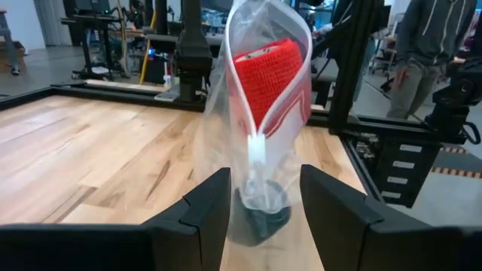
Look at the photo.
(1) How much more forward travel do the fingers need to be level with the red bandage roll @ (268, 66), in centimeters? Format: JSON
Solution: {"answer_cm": 4.4}
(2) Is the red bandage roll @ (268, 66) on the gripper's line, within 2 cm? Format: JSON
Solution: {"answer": false}
